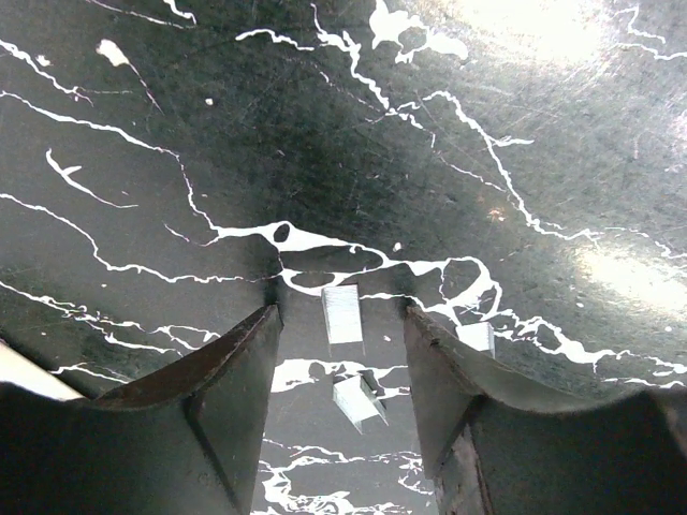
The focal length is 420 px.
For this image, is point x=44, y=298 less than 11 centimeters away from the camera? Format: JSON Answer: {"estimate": false}
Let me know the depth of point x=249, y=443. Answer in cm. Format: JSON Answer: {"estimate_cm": 10.7}
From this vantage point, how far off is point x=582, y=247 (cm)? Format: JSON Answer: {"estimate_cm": 13.9}
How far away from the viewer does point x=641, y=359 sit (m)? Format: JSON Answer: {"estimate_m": 0.166}
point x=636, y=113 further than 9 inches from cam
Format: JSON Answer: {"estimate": false}
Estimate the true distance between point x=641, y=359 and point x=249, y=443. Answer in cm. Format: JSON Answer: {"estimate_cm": 15.5}
